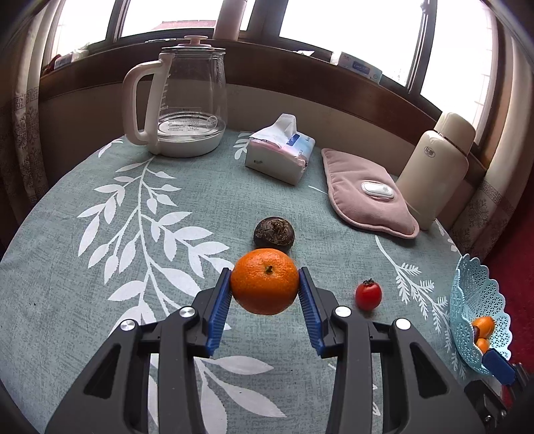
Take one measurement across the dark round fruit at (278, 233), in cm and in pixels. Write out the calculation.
Actual size ≈ 4.2 cm
Edge pixels: (254, 229), (294, 237)
Apparent size = √((294 − 254)² + (237 − 229)²) = 41 px
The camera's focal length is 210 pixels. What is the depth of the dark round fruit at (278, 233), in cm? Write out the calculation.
Distance = focal length × actual size ÷ apparent size = 210 × 4.2 ÷ 41 = 21.5 cm
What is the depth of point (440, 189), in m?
0.28
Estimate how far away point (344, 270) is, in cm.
21.3
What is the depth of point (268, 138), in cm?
30.6
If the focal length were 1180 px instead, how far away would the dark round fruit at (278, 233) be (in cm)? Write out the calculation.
Distance = focal length × actual size ÷ apparent size = 1180 × 4.2 ÷ 41 = 120.9 cm
